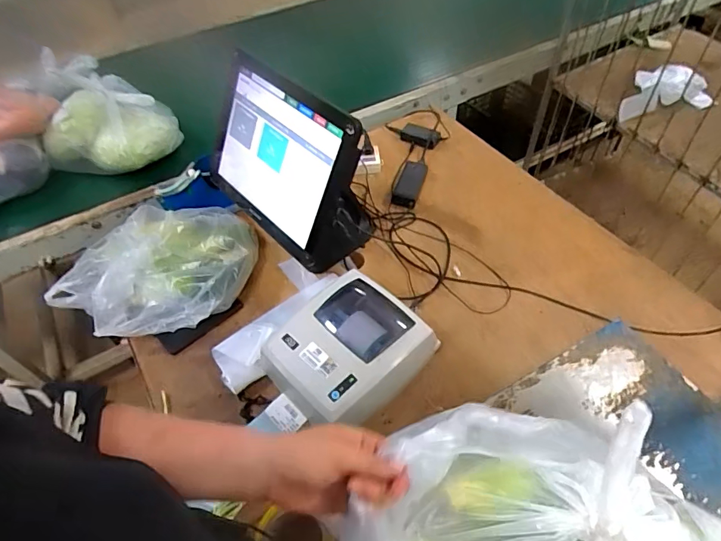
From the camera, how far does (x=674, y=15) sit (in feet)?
5.385

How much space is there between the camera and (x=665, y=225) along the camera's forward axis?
1.733 m

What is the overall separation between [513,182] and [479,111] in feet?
5.068

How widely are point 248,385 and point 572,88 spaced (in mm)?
1445

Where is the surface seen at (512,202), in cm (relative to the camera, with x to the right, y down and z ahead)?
(34.7, -15.6, 105.1)

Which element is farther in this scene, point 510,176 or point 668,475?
point 510,176

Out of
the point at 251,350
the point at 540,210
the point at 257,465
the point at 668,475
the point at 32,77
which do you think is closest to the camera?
the point at 257,465

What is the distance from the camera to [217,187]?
99.4 cm

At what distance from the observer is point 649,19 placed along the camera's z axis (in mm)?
1599

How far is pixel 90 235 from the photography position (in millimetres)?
1112

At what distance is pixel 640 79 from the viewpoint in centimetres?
143.9

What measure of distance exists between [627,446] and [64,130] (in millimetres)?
1249

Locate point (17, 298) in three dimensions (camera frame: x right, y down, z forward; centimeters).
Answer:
(-111.5, 9.2, 149.8)

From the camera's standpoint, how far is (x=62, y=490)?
28.0cm

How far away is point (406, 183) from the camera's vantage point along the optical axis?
1078mm

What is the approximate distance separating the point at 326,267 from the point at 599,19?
4.147 feet

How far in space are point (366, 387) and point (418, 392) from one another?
8.68 inches

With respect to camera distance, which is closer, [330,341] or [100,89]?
[330,341]

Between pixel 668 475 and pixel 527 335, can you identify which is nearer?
pixel 668 475

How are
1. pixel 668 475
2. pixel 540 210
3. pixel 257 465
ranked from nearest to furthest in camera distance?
pixel 257 465, pixel 668 475, pixel 540 210

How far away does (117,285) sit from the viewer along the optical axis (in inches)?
34.27

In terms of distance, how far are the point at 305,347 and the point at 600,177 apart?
1.665m

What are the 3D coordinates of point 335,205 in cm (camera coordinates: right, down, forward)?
(-4.1, -10.9, 77.0)
